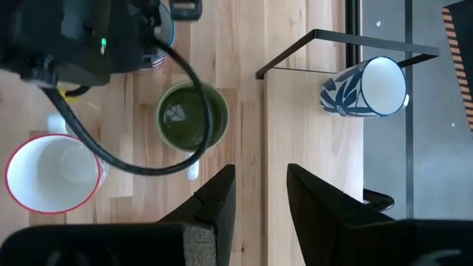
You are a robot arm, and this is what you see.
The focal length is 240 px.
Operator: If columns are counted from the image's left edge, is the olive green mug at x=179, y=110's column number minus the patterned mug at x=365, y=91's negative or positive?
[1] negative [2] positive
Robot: 1
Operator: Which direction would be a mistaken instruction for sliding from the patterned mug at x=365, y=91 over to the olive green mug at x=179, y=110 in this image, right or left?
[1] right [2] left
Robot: 1
